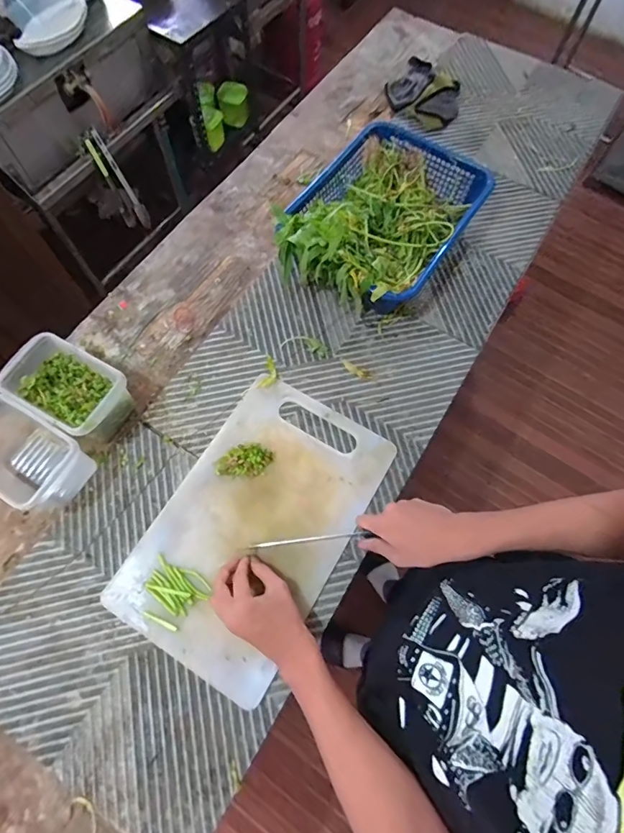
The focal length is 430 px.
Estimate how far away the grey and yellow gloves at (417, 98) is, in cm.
89.6
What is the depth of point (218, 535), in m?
0.602
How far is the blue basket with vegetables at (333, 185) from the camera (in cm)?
72.1
